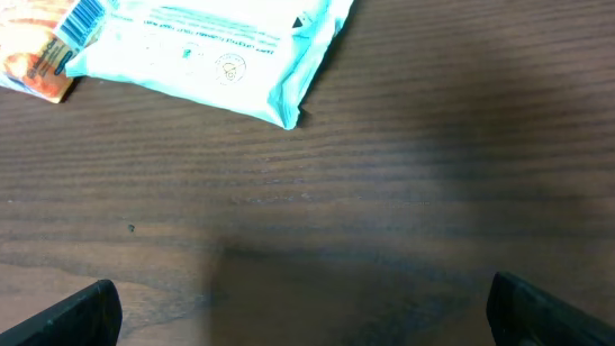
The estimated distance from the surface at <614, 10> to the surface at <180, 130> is 18.2 cm.
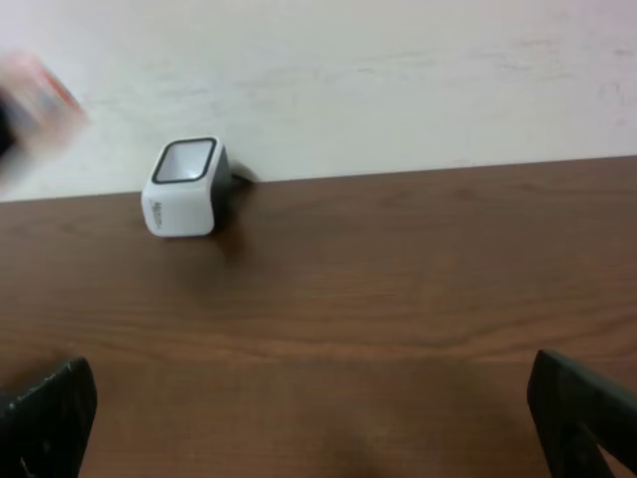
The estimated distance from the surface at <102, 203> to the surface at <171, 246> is 21.5 cm.
